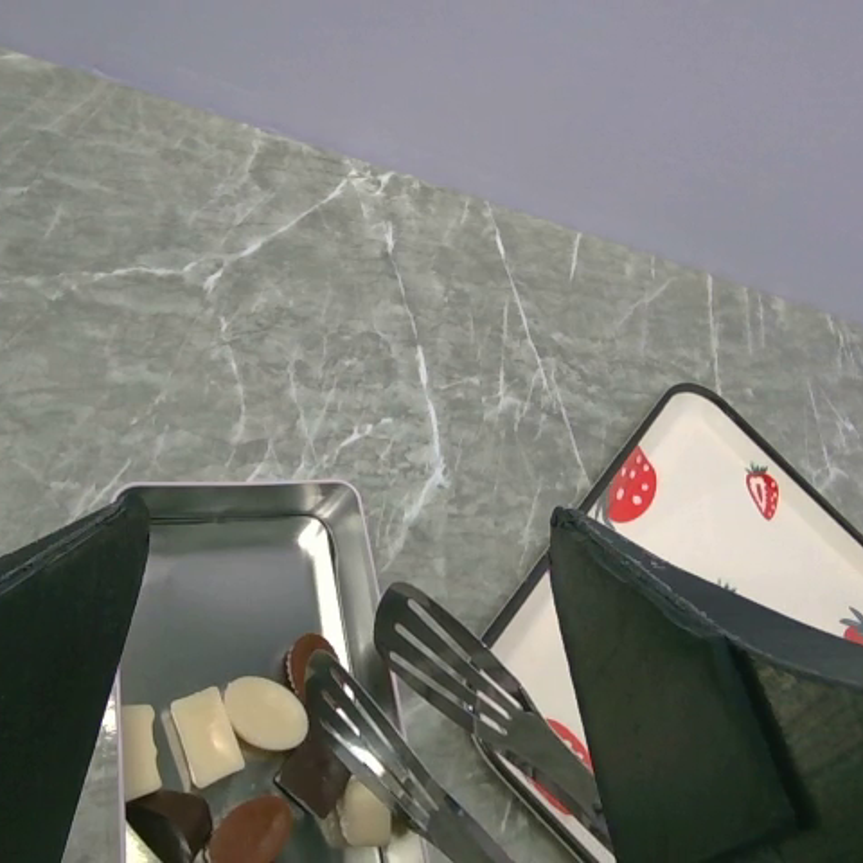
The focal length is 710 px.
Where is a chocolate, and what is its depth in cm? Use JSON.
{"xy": [254, 831], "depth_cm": 28.0}
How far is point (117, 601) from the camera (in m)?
0.134
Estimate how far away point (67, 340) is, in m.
0.375
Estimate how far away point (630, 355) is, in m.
0.555
